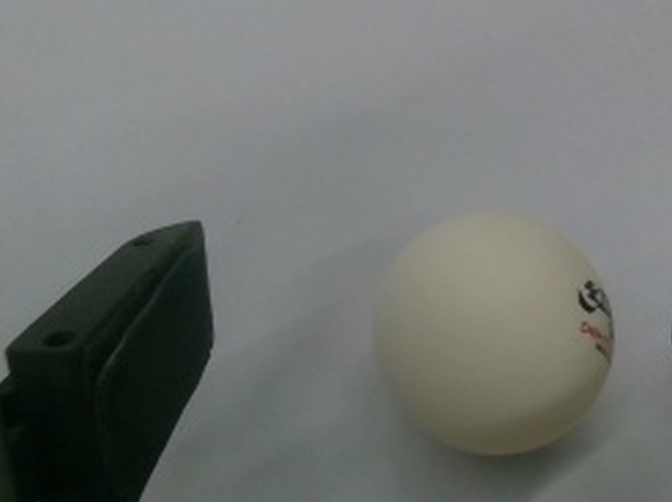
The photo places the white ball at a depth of 3 inches.
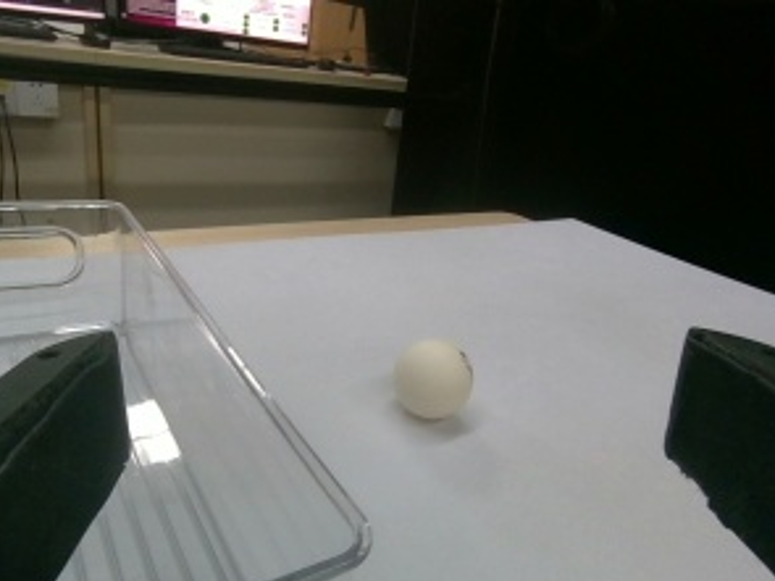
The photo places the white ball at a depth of 11 inches.
